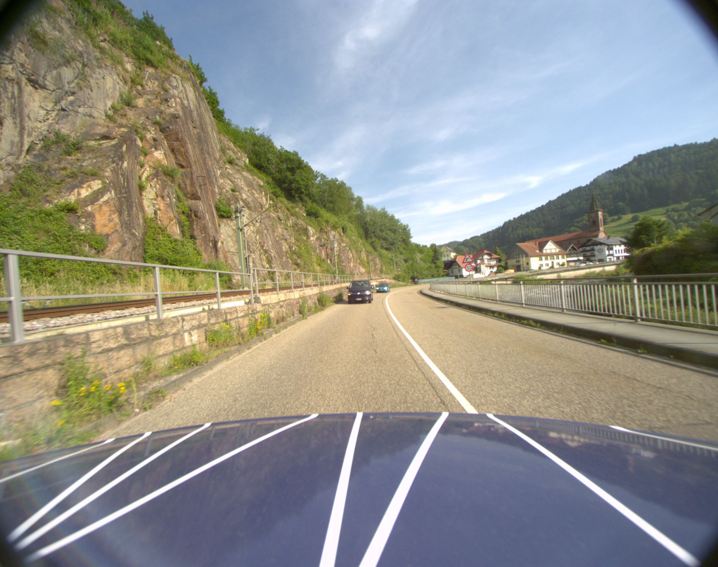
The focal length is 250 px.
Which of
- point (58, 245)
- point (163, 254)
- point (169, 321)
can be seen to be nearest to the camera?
point (169, 321)

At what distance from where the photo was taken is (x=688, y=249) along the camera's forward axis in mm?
33048

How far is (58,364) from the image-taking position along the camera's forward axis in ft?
10.1

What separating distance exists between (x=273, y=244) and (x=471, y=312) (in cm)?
2771

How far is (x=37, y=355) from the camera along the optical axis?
2965 mm

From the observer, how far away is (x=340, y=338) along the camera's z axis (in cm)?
802

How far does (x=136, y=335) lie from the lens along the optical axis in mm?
4118

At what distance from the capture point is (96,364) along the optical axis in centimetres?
347

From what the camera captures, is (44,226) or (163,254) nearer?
(44,226)

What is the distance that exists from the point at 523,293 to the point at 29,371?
13780mm

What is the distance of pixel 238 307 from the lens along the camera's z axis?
8699mm

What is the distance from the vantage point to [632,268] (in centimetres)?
3994

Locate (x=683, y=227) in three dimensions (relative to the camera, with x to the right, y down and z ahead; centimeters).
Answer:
(4482, -771, 3479)

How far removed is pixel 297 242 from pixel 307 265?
5.54 m

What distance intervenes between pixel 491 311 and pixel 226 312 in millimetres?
10371

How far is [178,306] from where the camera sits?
900 cm

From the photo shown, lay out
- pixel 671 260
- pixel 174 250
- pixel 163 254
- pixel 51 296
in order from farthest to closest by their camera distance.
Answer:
pixel 671 260
pixel 174 250
pixel 163 254
pixel 51 296

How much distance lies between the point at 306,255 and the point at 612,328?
128 ft

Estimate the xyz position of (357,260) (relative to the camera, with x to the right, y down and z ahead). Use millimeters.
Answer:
(-414, -5994, 66725)

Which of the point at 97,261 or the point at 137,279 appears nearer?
the point at 97,261

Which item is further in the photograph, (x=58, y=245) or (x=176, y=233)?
(x=176, y=233)

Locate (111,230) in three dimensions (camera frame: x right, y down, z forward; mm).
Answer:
(-13366, -2838, 13747)

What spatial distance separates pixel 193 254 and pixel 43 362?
62.2 feet
